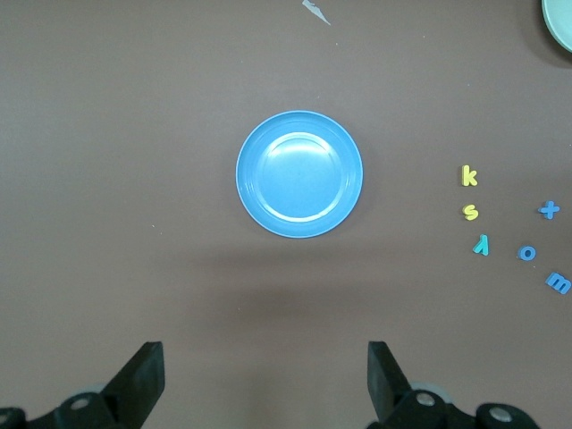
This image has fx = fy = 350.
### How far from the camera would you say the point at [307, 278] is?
About 585 millimeters.

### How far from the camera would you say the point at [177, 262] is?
About 585 millimeters.

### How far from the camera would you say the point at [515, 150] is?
About 556 millimeters.

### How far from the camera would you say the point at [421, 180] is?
About 563 millimeters.

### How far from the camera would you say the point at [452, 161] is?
About 559 millimeters.

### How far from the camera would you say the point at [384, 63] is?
About 540 millimeters.

